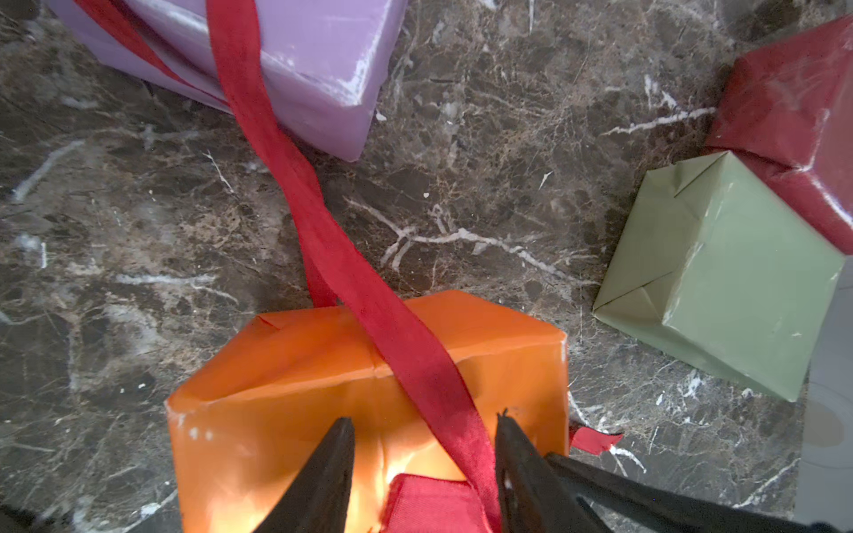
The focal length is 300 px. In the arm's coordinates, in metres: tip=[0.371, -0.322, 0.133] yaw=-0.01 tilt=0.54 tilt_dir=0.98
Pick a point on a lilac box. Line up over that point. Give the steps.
Lilac box: pixel (300, 60)
Going straight down, the gripper lands at: (417, 425)
Error right in the picture ≈ -0.037 m
Error up in the picture ≈ 0.125 m
Picture right, in the arm's axes = (cos(yaw), sin(yaw)) = (cos(-0.01), sin(-0.01)) = (1.000, -0.010)
Picture up, in the arm's axes = (-sin(yaw), cos(yaw)) = (0.010, 1.000)
Move = error right * picture right + error up * picture up = -0.037 * (1.000, -0.010) + 0.125 * (0.010, 1.000) = (-0.036, 0.125) m
New position = tip + move = (0.371, -0.322) + (-0.036, 0.125) = (0.335, -0.197) m
Length of the move = sqrt((-0.036)^2 + 0.125^2) = 0.130 m
Already lined up (within 0.02 m)? 0.130 >= 0.02, so no
